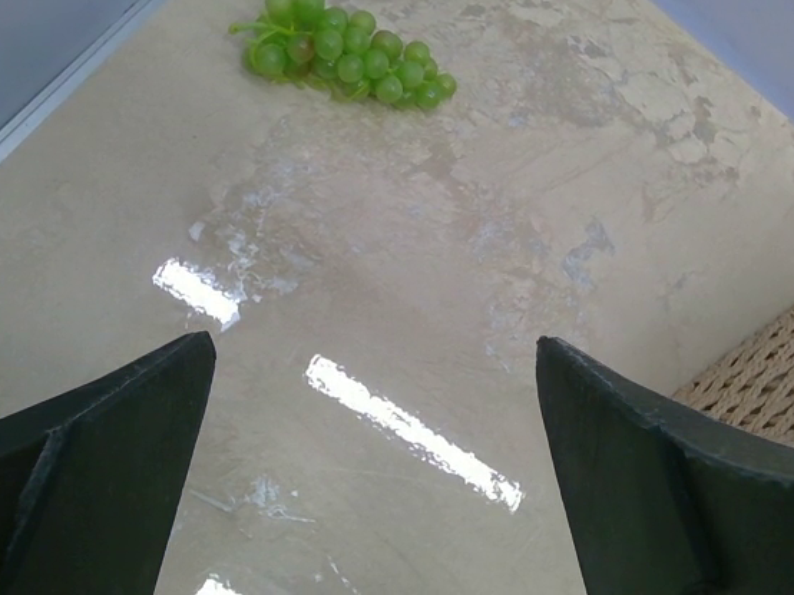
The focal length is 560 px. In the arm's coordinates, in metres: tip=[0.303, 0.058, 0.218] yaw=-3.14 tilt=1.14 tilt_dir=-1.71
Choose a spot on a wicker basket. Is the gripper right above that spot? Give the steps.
Wicker basket: pixel (781, 387)
Going straight down, the gripper lands at: (282, 384)
Error right in the image ≈ 0.306 m
Error up in the image ≈ -0.001 m
Image right, in the arm's axes = (cos(yaw), sin(yaw)) = (cos(-3.14), sin(-3.14)) = (-1.000, -0.002)
Image up, in the arm's axes = (-sin(yaw), cos(yaw)) = (0.002, -1.000)
Move = error right × image right + error up × image up = 0.306 × (-1.000, -0.002) + (-0.001) × (0.002, -1.000) = (-0.306, 0.000) m
Goal = tip + move = (0.303, 0.058) + (-0.306, 0.000) = (-0.003, 0.058) m
Length of the move = √((-0.306)² + 0.000²) = 0.306 m
Lined up (within 0.02 m)? 0.306 ≥ 0.02, so no
